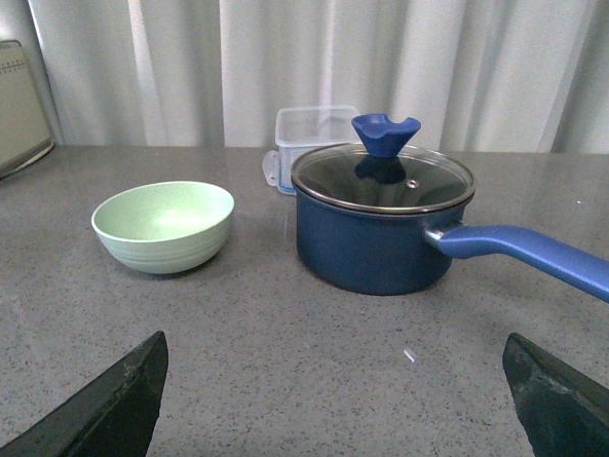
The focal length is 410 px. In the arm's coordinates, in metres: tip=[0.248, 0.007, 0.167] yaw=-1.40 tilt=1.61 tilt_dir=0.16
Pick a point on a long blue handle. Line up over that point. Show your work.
Long blue handle: pixel (529, 259)
Going straight down, the gripper lands: below the image
Offset right in the image ≈ 0.143 m
Offset up in the image ≈ 0.151 m
Image right, in the arm's axes = (cos(yaw), sin(yaw)) = (cos(-1.40), sin(-1.40)) = (0.170, -0.985)
Image up, in the arm's axes = (-sin(yaw), cos(yaw)) = (0.985, 0.170)
Move = offset right · image right + offset up · image up = 0.143 · (0.170, -0.985) + 0.151 · (0.985, 0.170) = (0.173, -0.115) m
Target = tip + move = (0.248, 0.007) + (0.173, -0.115) = (0.421, -0.108) m
Distance to move = √(0.173² + (-0.115)²) = 0.208 m
Already lined up (within 0.02 m)? 0.208 ≥ 0.02, so no
